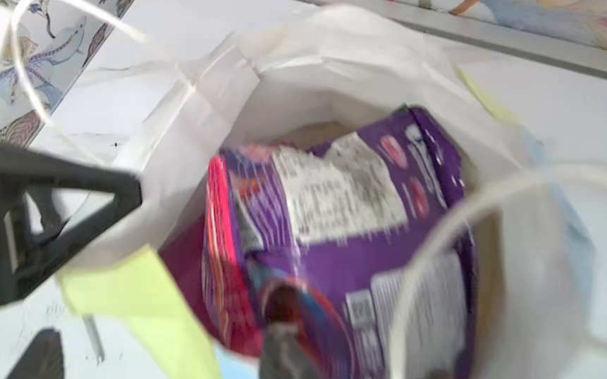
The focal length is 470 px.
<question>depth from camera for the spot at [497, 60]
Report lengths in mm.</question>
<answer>521 millimeters</answer>
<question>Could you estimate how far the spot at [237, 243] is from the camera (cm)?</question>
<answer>24.1 centimeters</answer>
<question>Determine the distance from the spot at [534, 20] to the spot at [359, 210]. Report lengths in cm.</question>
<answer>39.1 centimeters</answer>
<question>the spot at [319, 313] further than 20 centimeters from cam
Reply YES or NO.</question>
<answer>YES</answer>
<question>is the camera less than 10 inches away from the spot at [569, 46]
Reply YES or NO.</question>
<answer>NO</answer>
